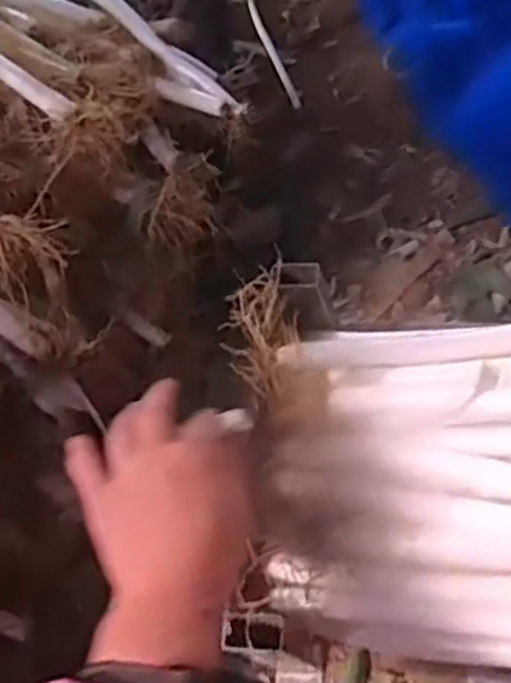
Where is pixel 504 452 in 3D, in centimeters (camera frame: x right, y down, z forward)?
(17.4, 7.6, 54.8)

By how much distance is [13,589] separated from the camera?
749mm

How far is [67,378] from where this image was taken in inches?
28.37

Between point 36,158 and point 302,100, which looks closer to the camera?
point 36,158

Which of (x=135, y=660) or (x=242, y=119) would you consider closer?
(x=135, y=660)

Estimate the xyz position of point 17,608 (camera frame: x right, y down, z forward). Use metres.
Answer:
(-0.209, 0.231, 0.749)

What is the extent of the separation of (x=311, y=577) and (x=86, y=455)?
18.6cm

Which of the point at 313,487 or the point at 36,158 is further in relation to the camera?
the point at 36,158

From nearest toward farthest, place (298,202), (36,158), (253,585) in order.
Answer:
(253,585) < (36,158) < (298,202)

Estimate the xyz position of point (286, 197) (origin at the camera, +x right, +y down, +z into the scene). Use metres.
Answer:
(0.044, -0.198, 1.051)

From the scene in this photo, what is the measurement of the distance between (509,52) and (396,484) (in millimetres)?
757

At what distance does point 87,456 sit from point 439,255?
2.074 feet

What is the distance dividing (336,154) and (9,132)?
1.719ft

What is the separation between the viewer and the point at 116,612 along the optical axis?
0.428 m

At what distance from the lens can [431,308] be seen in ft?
3.181

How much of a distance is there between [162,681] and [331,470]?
0.753ft

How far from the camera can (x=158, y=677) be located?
385 millimetres

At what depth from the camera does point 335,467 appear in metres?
0.583

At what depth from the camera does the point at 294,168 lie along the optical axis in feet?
3.478

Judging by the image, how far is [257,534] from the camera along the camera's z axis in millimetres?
580

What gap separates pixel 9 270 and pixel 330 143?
0.576 m

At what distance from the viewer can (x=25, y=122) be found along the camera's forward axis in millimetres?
699

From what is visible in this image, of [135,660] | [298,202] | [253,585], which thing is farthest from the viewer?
[298,202]
